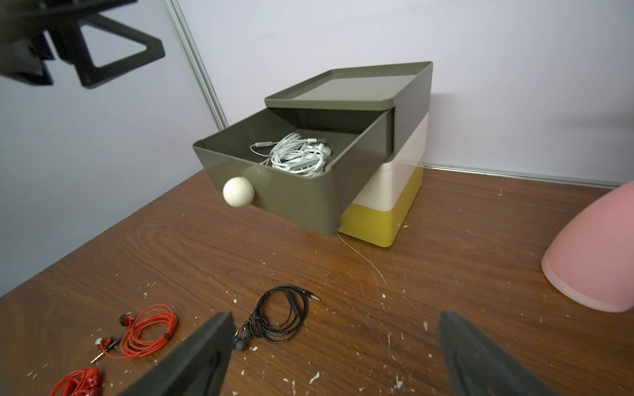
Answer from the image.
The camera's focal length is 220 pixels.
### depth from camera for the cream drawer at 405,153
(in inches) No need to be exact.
13

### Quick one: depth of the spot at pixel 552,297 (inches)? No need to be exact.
11

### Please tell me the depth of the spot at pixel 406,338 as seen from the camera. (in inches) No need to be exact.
10

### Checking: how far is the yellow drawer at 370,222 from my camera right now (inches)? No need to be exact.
14

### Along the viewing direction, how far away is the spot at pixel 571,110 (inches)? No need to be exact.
15

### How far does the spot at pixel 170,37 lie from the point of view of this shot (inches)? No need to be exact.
25

